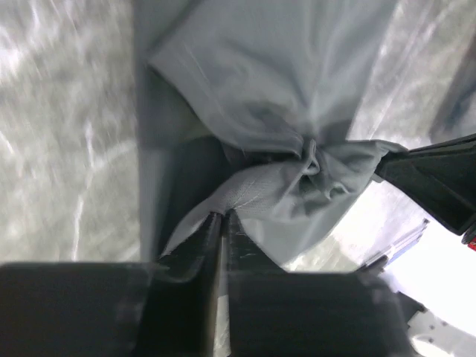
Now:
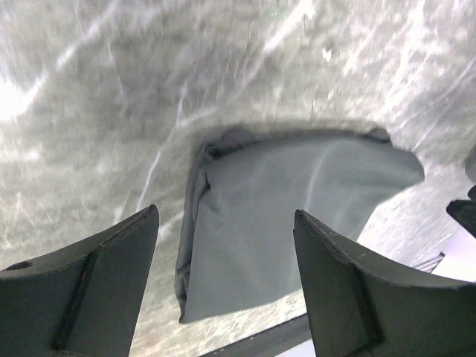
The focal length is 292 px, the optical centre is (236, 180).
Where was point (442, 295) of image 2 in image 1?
on the gripper
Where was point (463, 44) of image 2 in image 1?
[401, 21]
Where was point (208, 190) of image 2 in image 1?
moved
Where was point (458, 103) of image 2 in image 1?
[409, 78]
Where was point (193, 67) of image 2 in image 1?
[93, 104]
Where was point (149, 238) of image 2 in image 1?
on the gripper
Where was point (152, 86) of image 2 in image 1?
[48, 134]
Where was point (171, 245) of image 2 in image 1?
hidden
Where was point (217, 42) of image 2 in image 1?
[114, 71]
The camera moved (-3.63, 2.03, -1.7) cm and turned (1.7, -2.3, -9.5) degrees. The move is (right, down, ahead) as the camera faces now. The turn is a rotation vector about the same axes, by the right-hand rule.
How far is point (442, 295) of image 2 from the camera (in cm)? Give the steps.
Match in image 1: it moves with the camera, so can't triangulate
Depth ≈ 4.4 cm
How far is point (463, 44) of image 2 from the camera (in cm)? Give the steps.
Match in image 1: (401, 21)
Lens distortion: small
Corrected for the turn = (401, 21) rotated by (-1.7, 2.3, 9.5) degrees = (438, 59)
Shift in x = 438 - 463 = -25 px
Pixels from centre = 438 - 236 = 202 px
Depth = (focal length × move right - pixels from centre × move ahead) / shift = (292 × (-3.63) - 202 × (-1.7)) / (-25) = (-1059.96 - (-343.4)) / (-25) = -716.56 / (-25) = 28.7 cm
